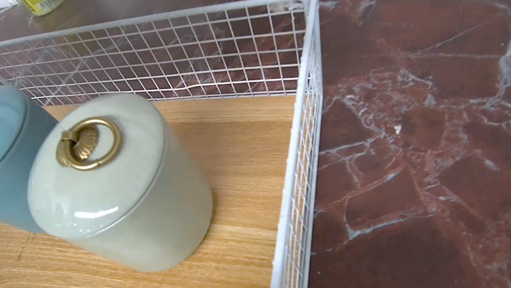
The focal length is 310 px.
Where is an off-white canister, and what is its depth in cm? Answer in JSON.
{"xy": [119, 186], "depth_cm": 13.7}
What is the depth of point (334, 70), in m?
0.244
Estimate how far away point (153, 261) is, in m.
0.175
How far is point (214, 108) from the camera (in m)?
0.246
